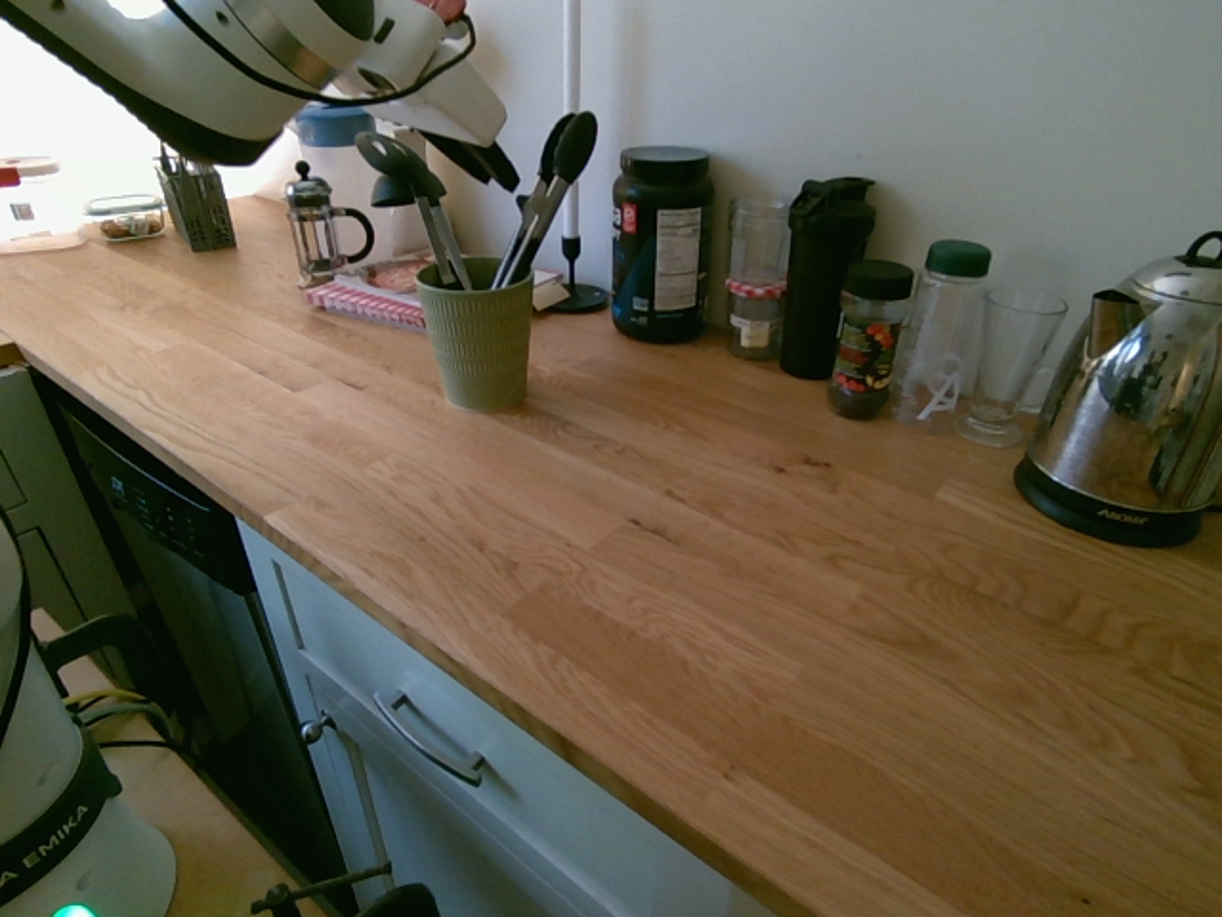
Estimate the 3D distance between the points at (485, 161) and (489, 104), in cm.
10.2
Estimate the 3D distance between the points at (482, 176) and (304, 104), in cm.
26.3
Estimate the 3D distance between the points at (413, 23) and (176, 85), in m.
0.181
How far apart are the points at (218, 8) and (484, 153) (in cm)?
27.1
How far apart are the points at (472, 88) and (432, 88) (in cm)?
3.4
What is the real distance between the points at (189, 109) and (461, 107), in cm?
19.9
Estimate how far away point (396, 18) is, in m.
0.582
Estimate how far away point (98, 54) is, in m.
0.455
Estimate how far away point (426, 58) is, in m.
0.580
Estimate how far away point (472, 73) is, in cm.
60.3
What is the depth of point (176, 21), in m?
0.486
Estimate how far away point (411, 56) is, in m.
0.574
